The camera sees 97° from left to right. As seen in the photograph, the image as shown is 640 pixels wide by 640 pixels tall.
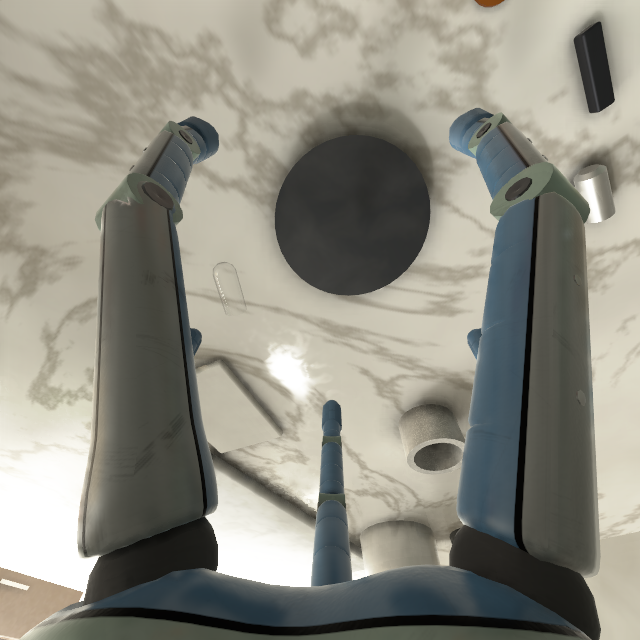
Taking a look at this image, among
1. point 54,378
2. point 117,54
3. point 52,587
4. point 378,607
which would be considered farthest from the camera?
point 52,587

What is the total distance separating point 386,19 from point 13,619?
350.4cm

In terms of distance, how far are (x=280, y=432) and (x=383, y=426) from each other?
0.172m

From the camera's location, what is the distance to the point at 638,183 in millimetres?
268

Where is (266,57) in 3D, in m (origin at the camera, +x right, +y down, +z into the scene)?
(-0.043, -0.213, 0.228)

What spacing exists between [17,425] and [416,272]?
70.7 cm

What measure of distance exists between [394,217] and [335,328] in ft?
0.512

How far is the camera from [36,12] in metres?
0.218

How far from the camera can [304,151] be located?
262 mm

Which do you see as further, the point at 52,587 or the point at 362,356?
the point at 52,587

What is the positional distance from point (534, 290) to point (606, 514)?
0.906 m

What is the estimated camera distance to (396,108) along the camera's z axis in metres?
0.243

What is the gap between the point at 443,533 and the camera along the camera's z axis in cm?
67.0

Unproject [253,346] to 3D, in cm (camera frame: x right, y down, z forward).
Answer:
(-9.1, 3.6, 38.6)

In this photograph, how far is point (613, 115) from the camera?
242mm

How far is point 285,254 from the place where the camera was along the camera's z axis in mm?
290

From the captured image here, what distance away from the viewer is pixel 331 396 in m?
0.433

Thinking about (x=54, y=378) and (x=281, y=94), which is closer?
(x=281, y=94)

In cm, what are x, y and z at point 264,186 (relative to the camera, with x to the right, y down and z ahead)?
(-5.5, -13.3, 27.9)

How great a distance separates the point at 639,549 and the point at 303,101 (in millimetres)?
2790

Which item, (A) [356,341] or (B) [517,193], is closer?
(B) [517,193]

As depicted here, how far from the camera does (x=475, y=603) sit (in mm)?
25

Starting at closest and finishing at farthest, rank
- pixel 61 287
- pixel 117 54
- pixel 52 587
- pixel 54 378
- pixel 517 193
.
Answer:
pixel 517 193 < pixel 117 54 < pixel 61 287 < pixel 54 378 < pixel 52 587
